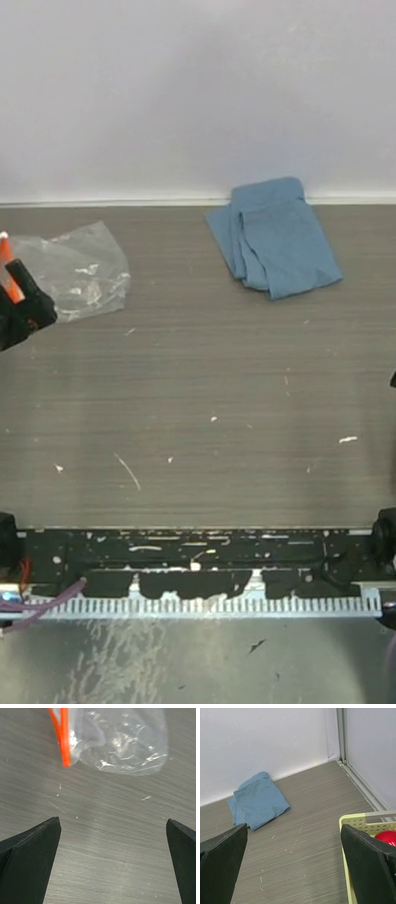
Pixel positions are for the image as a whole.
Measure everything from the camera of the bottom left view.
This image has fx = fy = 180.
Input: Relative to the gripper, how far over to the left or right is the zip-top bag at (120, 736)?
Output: 1.2 centimeters to the right
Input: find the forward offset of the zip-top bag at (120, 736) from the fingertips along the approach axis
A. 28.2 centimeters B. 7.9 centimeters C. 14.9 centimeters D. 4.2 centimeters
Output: A. 28.2 centimeters
